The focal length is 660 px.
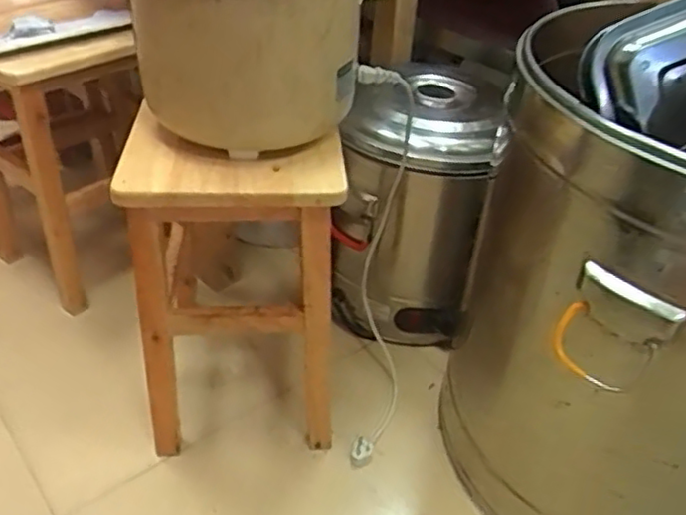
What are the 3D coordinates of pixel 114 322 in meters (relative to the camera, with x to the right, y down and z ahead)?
(-0.412, 0.118, 1.194)

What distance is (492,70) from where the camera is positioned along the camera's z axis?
1.230 m

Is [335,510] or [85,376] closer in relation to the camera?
[335,510]

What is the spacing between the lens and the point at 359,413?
106.6cm

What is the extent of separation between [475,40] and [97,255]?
2.866 ft

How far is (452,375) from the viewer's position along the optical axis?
1044mm

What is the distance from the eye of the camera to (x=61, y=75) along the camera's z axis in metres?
0.976

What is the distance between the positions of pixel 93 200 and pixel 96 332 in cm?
23.7

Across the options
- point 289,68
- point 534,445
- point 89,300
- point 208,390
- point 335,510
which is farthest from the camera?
point 89,300

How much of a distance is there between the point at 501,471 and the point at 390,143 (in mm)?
483

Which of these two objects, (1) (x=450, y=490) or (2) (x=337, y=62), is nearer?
(2) (x=337, y=62)

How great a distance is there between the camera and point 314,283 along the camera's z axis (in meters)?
0.800

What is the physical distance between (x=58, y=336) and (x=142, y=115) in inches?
22.27

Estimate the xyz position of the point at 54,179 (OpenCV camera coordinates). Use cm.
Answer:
(-46.8, -12.7, 107.2)

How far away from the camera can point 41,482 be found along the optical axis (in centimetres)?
93.3

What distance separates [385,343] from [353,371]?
0.252 feet

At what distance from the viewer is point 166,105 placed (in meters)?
0.732

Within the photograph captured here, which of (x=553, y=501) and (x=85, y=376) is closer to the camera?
(x=553, y=501)

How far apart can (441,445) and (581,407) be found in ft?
1.094

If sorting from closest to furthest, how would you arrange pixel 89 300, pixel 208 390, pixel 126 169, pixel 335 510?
pixel 126 169, pixel 335 510, pixel 208 390, pixel 89 300

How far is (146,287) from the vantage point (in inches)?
31.19

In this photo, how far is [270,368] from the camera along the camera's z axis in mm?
1132

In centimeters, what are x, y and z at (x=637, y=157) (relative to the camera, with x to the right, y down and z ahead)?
(24.1, -8.2, 54.1)
